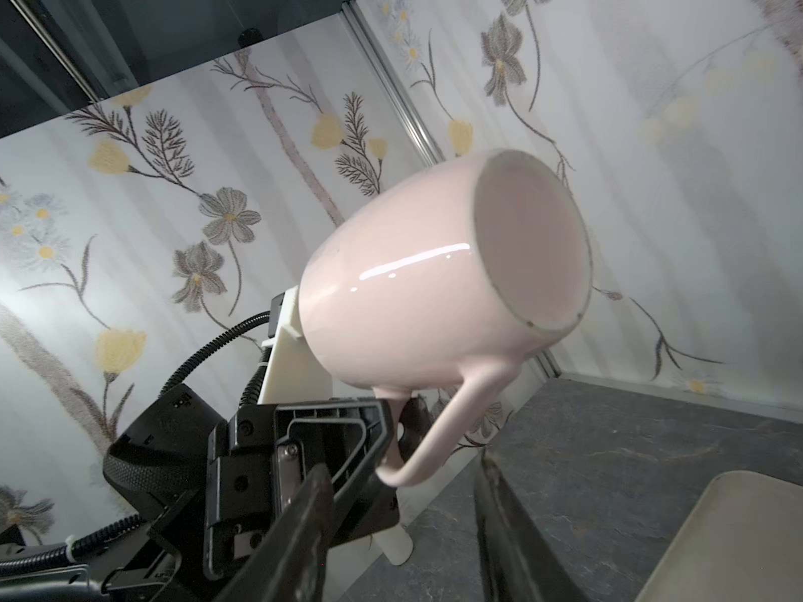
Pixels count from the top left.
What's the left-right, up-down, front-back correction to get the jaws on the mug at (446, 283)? Roughly 0.5 inches right, 1.8 inches up and 0.9 inches forward.
